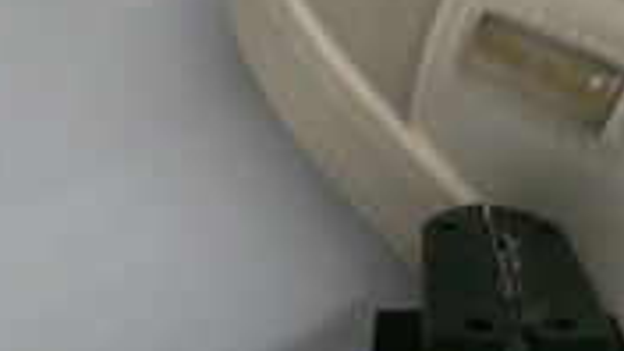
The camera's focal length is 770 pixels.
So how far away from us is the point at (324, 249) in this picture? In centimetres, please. About 15.3 cm
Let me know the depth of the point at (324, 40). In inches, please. About 4.8 in
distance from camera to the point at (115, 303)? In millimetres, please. About 147 mm
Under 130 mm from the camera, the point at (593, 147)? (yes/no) Yes
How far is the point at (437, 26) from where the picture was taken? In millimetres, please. About 105 mm
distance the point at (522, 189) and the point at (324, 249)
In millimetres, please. About 57 mm
